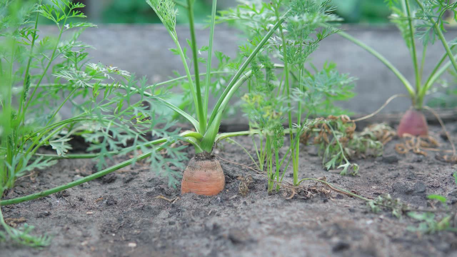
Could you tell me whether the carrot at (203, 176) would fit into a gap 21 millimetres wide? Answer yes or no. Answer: No.
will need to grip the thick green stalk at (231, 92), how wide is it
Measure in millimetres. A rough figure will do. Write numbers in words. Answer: Nine millimetres.
